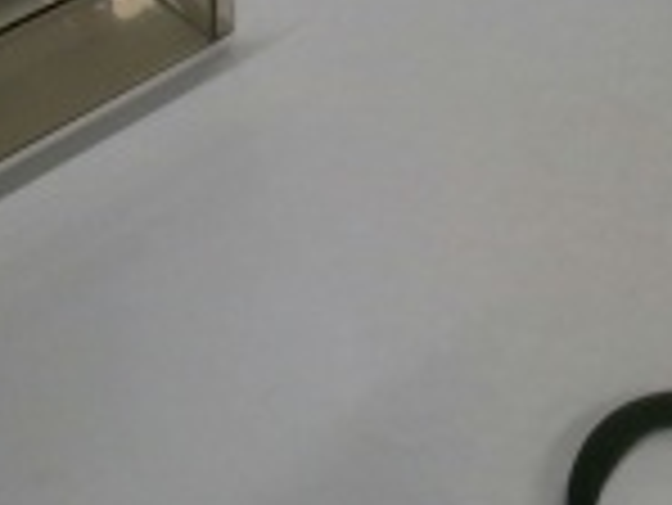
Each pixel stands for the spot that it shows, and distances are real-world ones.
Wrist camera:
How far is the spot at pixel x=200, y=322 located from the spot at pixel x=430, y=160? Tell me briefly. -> My estimate is 69 mm.
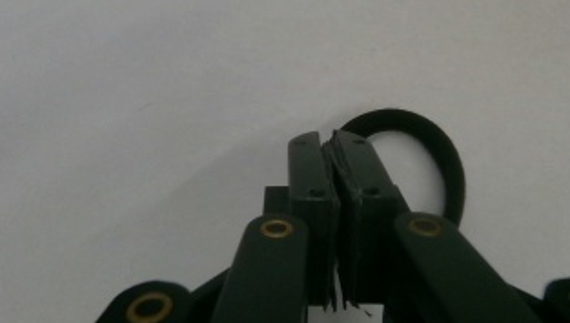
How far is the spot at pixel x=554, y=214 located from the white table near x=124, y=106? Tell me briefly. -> My estimate is 138 mm.
